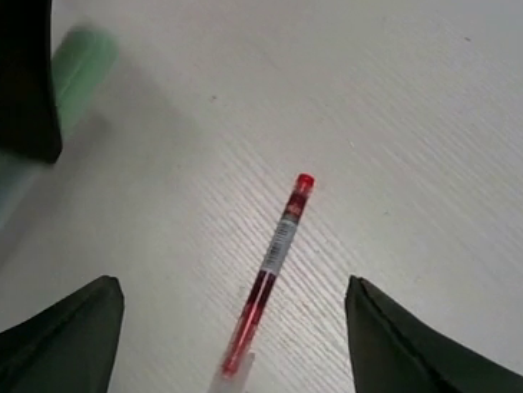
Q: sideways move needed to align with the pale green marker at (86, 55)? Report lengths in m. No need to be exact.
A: left 0.08 metres
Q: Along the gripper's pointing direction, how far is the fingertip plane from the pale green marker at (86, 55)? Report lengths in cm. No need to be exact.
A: 15 centimetres
